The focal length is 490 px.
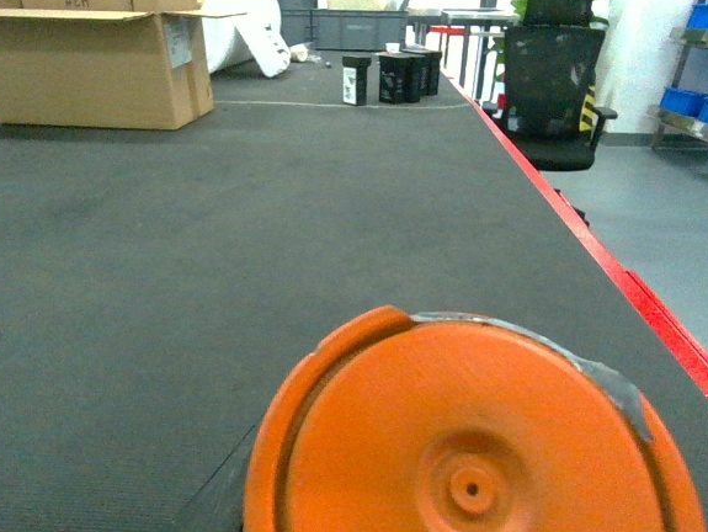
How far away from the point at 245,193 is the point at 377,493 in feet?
2.62

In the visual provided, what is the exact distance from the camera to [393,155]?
3.398 ft

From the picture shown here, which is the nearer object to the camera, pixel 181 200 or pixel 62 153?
pixel 181 200

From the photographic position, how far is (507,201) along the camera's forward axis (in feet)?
2.72

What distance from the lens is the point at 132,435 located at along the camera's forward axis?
0.37 meters

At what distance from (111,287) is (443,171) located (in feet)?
2.07

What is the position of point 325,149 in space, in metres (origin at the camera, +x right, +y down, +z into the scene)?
(-0.061, -0.249, 1.073)

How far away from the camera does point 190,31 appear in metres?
1.23

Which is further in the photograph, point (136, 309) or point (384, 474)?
point (136, 309)

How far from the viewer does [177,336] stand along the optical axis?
1.554ft

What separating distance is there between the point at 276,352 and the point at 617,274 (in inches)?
16.79

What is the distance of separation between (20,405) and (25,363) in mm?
57

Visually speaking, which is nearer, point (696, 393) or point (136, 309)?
point (696, 393)

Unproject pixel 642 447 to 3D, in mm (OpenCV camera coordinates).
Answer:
(39, 25, 66)

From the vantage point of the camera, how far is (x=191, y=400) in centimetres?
39.9

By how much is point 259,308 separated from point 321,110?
1.03 m

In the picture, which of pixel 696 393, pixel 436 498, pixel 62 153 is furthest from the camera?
pixel 62 153

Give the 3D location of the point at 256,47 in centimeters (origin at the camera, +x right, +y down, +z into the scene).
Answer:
(-36.2, -81.2, 186.2)

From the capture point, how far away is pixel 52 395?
400 millimetres

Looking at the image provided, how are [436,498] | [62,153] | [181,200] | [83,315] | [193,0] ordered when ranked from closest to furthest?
[436,498] → [83,315] → [181,200] → [62,153] → [193,0]

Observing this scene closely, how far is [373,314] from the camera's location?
72 millimetres

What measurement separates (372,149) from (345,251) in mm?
494

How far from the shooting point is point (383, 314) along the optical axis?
0.236 ft
